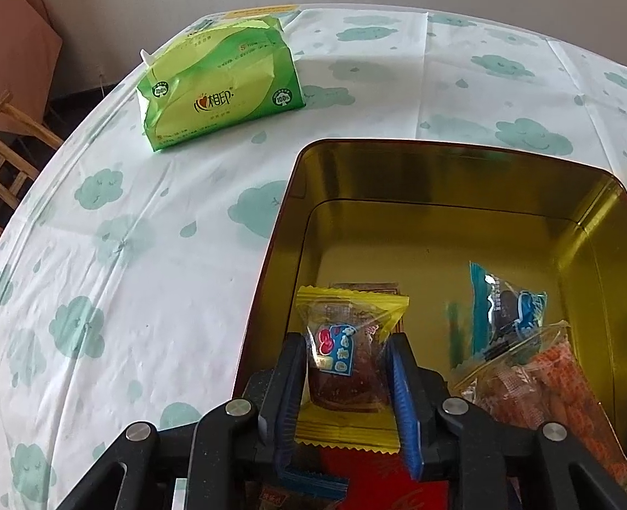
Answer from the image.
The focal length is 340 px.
Which of the red packet at pixel <392, 504> and the gold tin at pixel <436, 176> is at the front, depth-wise?
[A] the red packet
[B] the gold tin
-> A
The green tissue pack at pixel <222, 83>: more than 94mm from the lens or not?
[A] Yes
[B] No
-> A
How far off is pixel <323, 195> from whoever took this picture?
[A] 181mm
[B] 387mm
-> A
Which one's further back, pixel <302, 428> or the blue packet at pixel <508, 307>?
[A] the blue packet at pixel <508, 307>
[B] pixel <302, 428>
-> A
